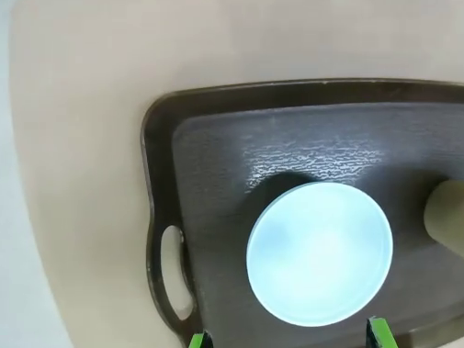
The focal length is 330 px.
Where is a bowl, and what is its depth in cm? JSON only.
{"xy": [320, 254], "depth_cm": 27.9}
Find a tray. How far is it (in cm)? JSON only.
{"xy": [201, 174], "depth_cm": 26.2}
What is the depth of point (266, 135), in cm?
27.0
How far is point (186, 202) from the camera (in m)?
0.264
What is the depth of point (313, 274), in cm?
27.8
